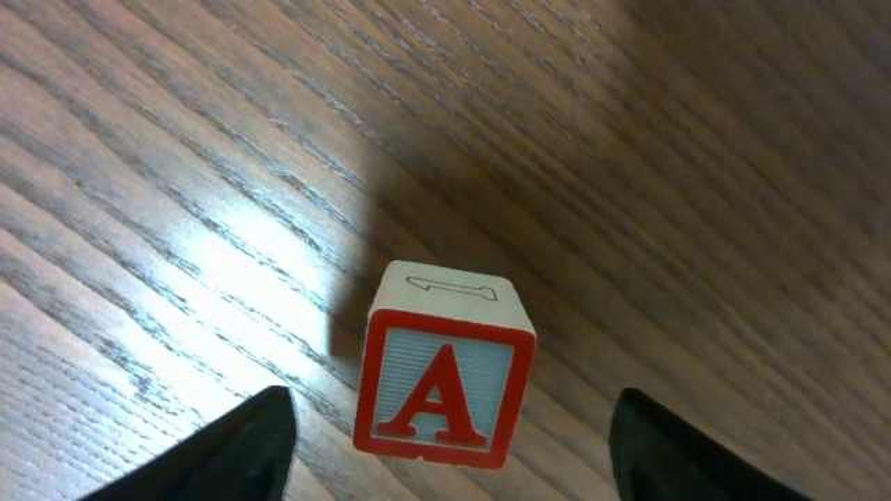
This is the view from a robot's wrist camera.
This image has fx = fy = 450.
In this wrist-cam shot, should you move up or down to point straight at the block @ <450, 340>?

Up

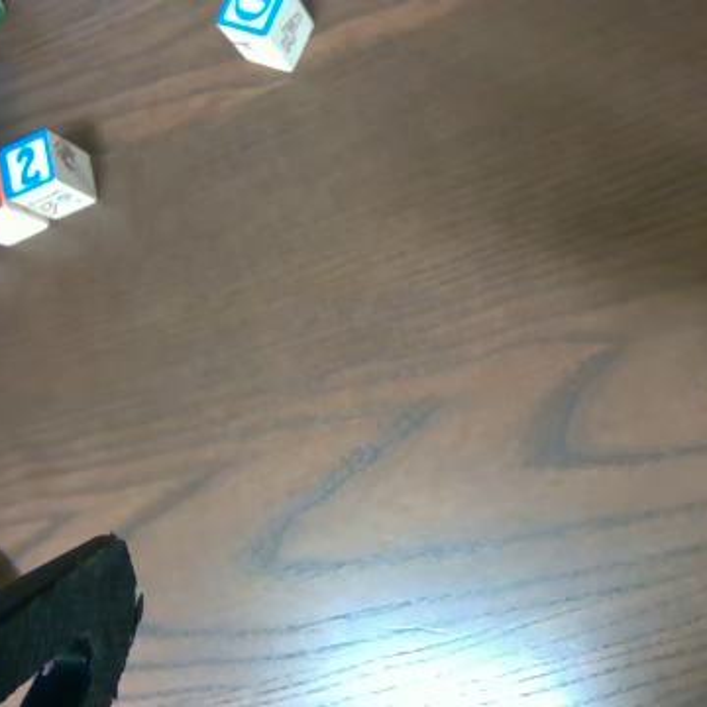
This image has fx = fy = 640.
In this wrist-cam shot, should you move up or down to point straight at the block @ <264, 36>?

Up

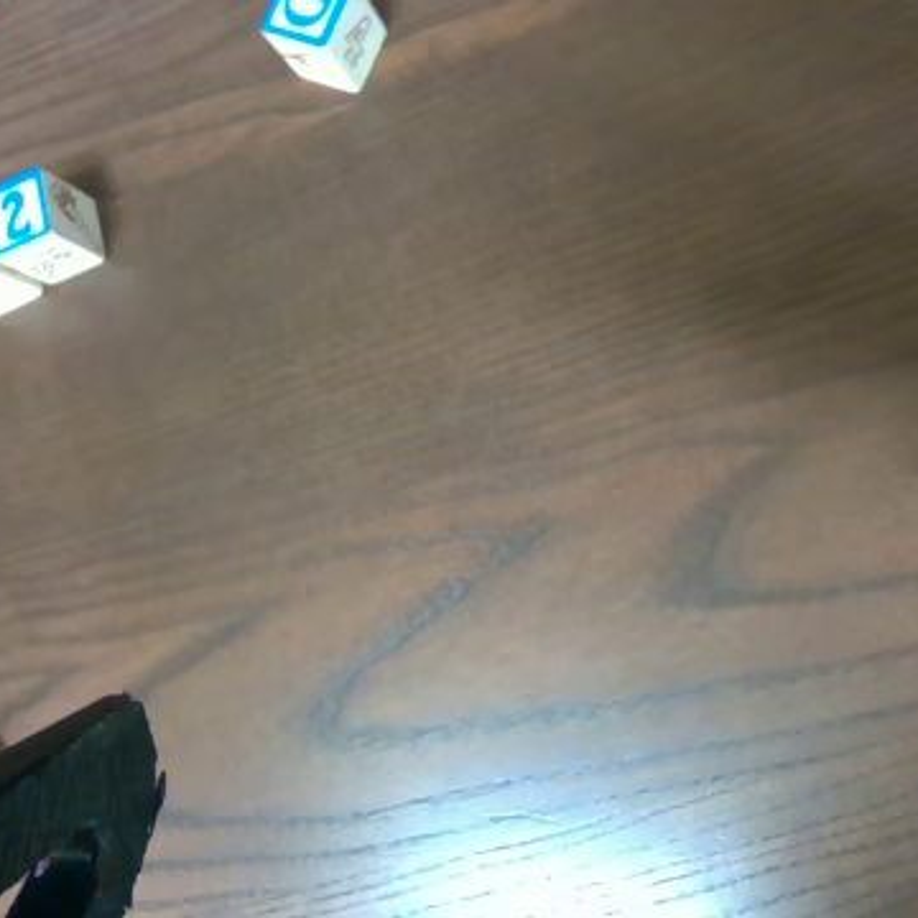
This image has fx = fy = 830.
In this wrist-cam shot, should you move up or down to point straight at the cube @ <44, 233>?

Up

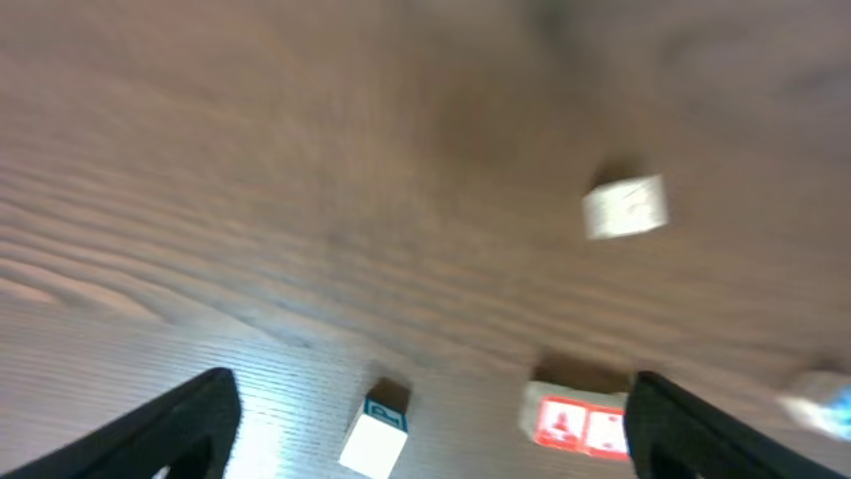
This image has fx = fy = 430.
In this wrist-cam shot, should you move up or down to point straight at the red-edged block @ <580, 426>?

Down

